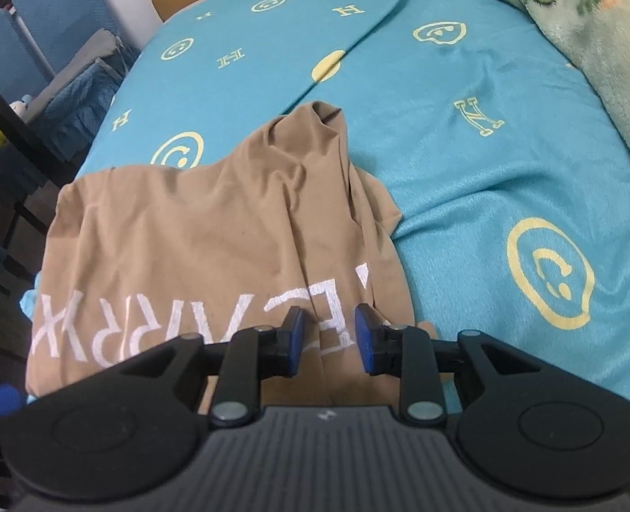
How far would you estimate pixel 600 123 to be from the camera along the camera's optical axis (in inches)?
8.15

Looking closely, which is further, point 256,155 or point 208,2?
point 208,2

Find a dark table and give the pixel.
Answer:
(9,114)

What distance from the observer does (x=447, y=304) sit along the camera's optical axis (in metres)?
0.171

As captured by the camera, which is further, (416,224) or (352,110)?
(352,110)

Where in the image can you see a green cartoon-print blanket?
[592,38]

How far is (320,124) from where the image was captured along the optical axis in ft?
0.588

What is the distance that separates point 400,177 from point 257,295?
13.2 cm

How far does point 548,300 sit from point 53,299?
299 millimetres

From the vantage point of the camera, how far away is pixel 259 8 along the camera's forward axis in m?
0.506

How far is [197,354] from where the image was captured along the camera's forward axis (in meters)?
0.083

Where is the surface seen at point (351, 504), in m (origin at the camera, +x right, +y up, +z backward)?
(0.005, -0.035, -0.037)

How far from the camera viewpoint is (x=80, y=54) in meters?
0.827

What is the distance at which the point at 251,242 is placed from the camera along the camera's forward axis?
0.167m

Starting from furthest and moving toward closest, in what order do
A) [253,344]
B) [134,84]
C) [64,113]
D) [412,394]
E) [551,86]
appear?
[64,113]
[134,84]
[551,86]
[253,344]
[412,394]

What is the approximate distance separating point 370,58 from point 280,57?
0.117 metres

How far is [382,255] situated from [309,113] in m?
0.094

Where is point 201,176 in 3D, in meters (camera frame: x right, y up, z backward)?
(-0.073, 0.051, -0.202)

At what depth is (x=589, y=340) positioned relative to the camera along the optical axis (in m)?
0.141
